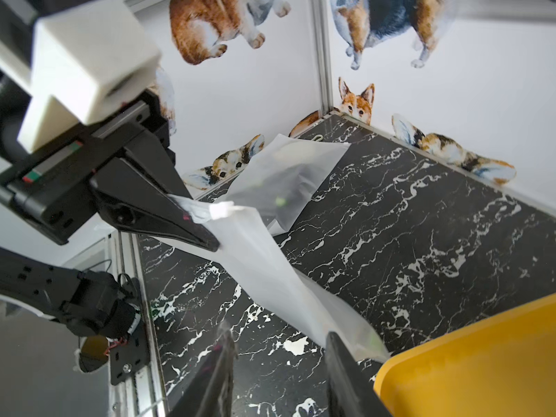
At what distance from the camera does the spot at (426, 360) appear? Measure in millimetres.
279 mm
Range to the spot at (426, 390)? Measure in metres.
0.301 m
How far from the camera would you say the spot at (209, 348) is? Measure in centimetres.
41.5 cm
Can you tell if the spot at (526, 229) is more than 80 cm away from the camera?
nope
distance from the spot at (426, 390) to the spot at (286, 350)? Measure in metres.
0.198 m
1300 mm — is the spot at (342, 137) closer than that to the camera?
yep
